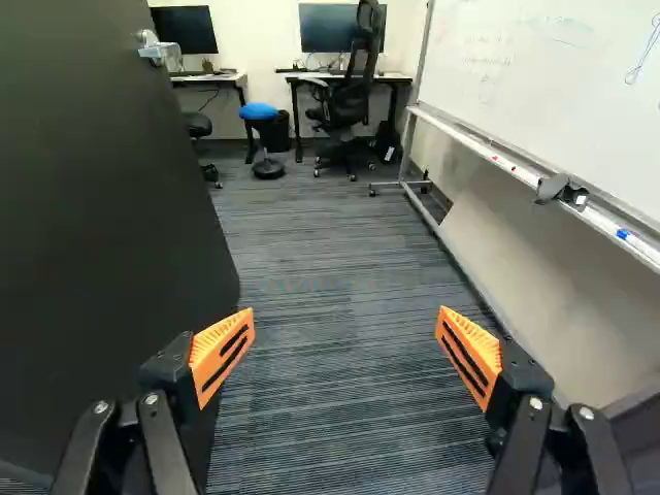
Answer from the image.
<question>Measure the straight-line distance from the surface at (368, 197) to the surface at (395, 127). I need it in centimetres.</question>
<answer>Approximately 139.0 cm</answer>
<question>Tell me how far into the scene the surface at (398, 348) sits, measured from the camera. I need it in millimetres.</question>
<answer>Approximately 1084 mm</answer>
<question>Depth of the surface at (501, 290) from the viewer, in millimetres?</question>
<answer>Approximately 1165 mm</answer>
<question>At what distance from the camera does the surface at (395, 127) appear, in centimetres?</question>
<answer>Approximately 296.3 cm</answer>
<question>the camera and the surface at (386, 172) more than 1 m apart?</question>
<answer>Yes</answer>
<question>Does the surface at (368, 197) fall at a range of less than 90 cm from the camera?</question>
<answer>No</answer>
